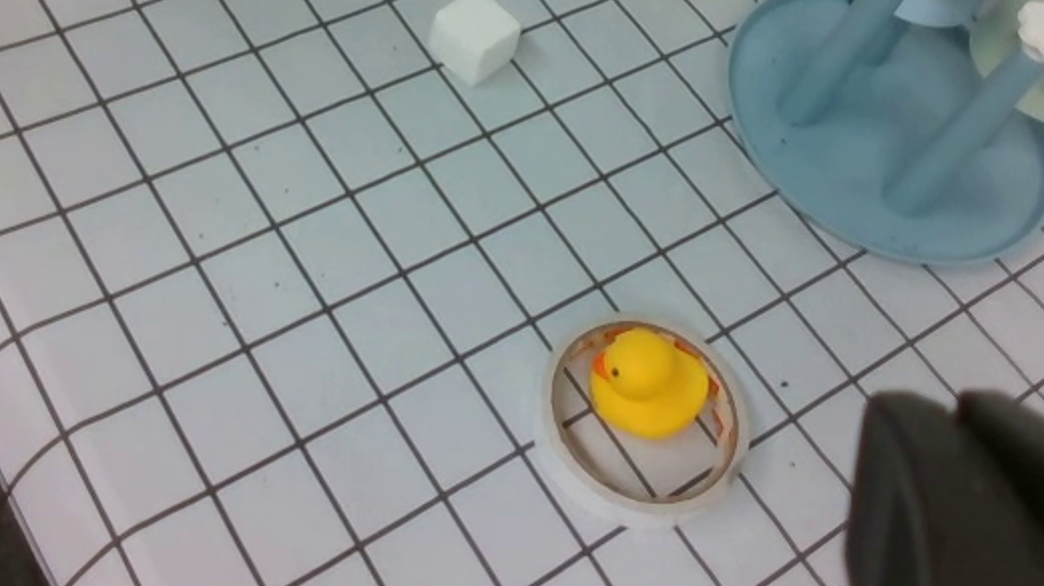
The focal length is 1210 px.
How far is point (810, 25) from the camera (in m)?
0.673
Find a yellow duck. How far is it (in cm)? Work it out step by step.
Position in the image: (651, 386)
Edges: (597, 359), (700, 411)
Span in the image = sqrt((700 - 597)^2 + (411 - 359)^2) = 115 px
Real span ≈ 4.8 cm
Distance = focal length * real span / span in the image = 1210 * 4.8 / 115 = 50.5 cm
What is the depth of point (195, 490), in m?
0.472
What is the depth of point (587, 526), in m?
0.490
